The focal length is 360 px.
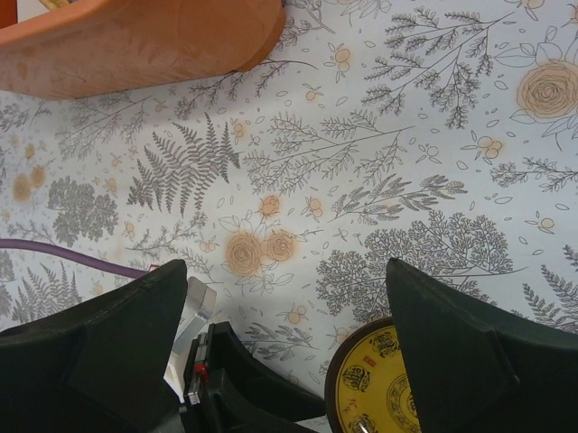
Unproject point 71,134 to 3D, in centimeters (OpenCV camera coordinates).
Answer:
(-27.5, -10.8, 44.4)

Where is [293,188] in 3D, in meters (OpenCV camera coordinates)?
(0.003, -0.030, 0.325)

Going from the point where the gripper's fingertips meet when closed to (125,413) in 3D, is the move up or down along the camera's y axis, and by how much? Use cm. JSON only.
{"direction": "down", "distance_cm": 3.2}

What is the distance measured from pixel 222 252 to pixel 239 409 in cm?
15.8

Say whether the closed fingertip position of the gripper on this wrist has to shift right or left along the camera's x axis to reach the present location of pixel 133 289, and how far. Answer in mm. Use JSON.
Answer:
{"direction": "left", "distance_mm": 45}

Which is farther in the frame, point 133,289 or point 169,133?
point 169,133

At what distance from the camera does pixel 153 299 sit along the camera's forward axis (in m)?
0.111

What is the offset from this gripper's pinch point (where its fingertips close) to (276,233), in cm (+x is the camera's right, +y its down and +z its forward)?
(-1.0, -0.7, 18.3)

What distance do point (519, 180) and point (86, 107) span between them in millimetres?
469

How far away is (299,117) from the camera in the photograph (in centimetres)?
32.0

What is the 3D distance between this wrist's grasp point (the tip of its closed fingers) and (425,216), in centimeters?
17.2

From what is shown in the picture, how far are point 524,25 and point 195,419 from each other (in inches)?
13.99

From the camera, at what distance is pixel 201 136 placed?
1.193ft

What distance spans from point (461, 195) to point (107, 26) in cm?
26.7

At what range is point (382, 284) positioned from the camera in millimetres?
295

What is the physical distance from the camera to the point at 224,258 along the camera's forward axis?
357 millimetres

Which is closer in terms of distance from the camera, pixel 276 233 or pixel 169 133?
pixel 276 233

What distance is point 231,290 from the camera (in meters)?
0.355

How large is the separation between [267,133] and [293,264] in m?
0.125

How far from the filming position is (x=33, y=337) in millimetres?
67

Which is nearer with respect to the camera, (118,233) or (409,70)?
(409,70)

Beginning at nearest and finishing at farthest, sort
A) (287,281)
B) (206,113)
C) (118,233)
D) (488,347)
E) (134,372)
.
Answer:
(488,347), (134,372), (287,281), (206,113), (118,233)

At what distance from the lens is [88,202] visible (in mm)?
435

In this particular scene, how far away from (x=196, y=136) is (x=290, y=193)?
0.401 ft

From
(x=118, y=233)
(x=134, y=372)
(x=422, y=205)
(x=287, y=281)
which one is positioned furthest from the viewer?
(x=118, y=233)

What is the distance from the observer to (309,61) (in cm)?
31.5

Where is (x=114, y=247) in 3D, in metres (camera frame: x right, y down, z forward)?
(-0.208, 0.032, 0.419)
